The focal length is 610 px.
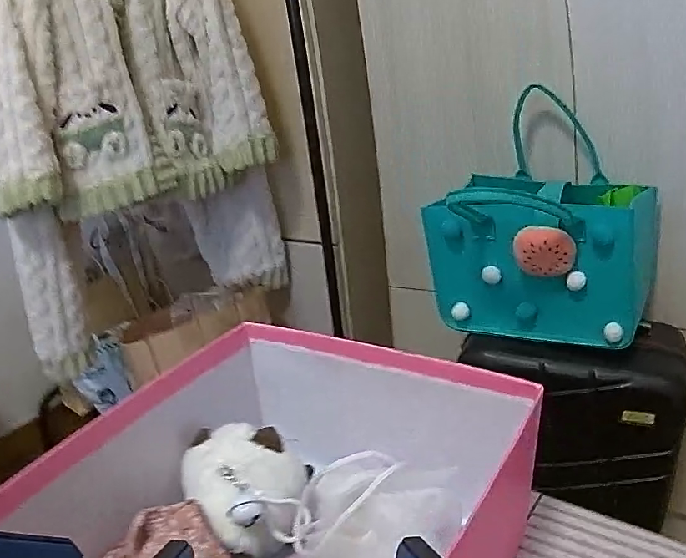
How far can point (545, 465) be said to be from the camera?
860 mm

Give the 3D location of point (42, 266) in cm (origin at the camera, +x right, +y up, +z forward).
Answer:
(-53.6, 4.0, 103.7)

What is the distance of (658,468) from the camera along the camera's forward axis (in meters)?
0.79

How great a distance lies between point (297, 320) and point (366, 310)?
20.2cm

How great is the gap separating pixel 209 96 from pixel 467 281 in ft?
2.13

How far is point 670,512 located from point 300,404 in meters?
0.96

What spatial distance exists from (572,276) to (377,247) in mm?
573

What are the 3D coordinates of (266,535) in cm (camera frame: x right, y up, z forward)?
(-4.1, -13.8, 31.6)

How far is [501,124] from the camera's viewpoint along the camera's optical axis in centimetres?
97.0

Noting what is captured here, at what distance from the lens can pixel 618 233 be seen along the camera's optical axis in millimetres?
747

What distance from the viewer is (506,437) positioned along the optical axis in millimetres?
326

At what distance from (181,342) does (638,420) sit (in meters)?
0.86

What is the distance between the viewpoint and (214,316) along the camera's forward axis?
1.26m

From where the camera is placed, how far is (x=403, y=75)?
1.02 metres

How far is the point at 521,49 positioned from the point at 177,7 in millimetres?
628

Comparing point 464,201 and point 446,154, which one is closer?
point 464,201

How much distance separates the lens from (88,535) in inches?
12.13

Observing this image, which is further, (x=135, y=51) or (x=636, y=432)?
(x=135, y=51)

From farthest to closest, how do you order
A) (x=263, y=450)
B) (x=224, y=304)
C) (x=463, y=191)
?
1. (x=224, y=304)
2. (x=463, y=191)
3. (x=263, y=450)

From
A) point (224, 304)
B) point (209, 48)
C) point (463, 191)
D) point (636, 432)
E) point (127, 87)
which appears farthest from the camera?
point (224, 304)

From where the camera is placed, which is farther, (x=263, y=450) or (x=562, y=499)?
(x=562, y=499)

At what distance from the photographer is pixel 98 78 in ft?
3.24

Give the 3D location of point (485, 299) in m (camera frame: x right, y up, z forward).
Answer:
(0.204, -0.025, 0.880)
